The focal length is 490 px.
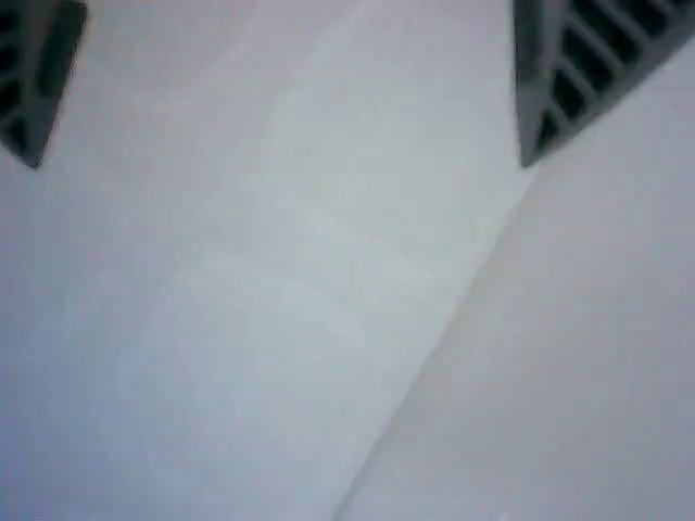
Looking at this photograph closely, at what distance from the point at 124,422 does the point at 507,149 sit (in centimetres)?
23.4

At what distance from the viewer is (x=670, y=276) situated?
0.24 m

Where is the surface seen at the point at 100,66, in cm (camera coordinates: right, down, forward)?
(-13.3, -10.4, 26.5)

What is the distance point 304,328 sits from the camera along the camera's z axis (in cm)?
24.3

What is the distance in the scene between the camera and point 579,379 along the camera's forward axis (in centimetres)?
23.4

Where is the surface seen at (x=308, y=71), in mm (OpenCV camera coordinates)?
(-20, -101, 261)

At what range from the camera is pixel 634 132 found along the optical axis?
0.814ft

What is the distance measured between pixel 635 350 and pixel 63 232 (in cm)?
29.0

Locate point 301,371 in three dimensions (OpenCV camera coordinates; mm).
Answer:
(-22, 54, 240)

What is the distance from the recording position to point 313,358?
241 millimetres

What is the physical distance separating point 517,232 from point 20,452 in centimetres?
26.8

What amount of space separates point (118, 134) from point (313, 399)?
0.564 ft

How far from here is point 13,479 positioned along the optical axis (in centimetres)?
23.9

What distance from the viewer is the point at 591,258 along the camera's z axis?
24.1cm

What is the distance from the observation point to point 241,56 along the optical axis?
0.26 meters

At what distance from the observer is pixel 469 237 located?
245mm

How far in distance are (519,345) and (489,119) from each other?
0.12 metres

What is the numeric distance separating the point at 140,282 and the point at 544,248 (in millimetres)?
203
